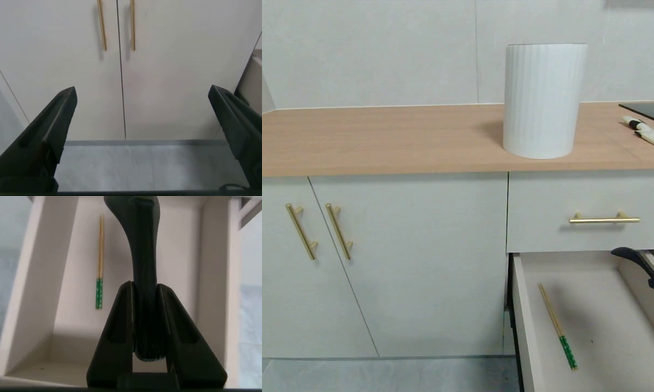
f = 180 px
Question: Give the 3D distance separating the chopsticks at (x=100, y=261) and the spot at (x=224, y=205).
Answer: Roughly 28 cm.

Question: what is distance of the spot at (x=77, y=222) to the camera
Answer: It's roughly 45 cm from the lens.

Question: The chopsticks at (x=100, y=261) is how far from the camera?
Answer: Around 44 cm.

Question: The spot at (x=224, y=205) or the spot at (x=11, y=218), which one's closer?
Answer: The nearer one is the spot at (x=224, y=205).

Question: distance from camera to the spot at (x=63, y=282)?
Answer: Somewhere near 43 cm.

Question: distance camera the spot at (x=233, y=318)
Answer: The depth is 27 cm.

Question: Determine the distance from the spot at (x=84, y=344) to the spot at (x=77, y=222).
Answer: I get 30 cm.

